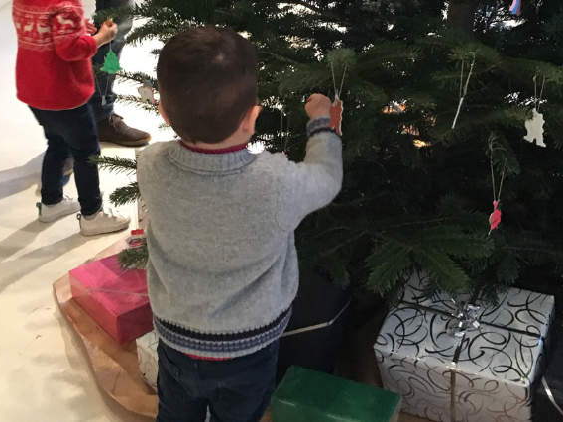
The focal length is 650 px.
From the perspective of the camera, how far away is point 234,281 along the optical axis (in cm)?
91

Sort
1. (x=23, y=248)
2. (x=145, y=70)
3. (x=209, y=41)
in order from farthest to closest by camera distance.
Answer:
(x=145, y=70) > (x=23, y=248) > (x=209, y=41)

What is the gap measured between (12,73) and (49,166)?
57.3 inches

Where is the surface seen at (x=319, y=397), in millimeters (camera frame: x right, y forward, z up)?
(65, 1115, -320)

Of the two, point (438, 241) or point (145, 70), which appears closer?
point (438, 241)

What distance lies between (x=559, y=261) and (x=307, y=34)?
602mm

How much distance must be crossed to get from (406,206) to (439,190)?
0.33 ft

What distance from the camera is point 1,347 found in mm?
1485

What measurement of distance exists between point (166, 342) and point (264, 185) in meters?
0.33

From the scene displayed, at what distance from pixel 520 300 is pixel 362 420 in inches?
15.3

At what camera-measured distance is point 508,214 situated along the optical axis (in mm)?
1281

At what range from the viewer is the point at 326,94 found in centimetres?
104

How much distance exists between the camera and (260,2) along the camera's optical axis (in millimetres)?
1139

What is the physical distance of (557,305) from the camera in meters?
1.30

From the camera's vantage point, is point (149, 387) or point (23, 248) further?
point (23, 248)

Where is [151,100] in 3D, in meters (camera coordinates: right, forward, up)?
(-0.26, 1.29, 0.22)

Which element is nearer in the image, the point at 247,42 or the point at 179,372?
the point at 247,42

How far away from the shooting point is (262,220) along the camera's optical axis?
87 cm

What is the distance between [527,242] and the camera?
1124mm

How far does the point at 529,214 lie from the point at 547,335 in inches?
9.2

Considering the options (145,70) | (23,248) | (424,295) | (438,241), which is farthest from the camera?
(145,70)

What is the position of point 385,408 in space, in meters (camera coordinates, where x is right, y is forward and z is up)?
(0.17, 1.09, -0.33)

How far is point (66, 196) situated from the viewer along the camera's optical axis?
2.05m
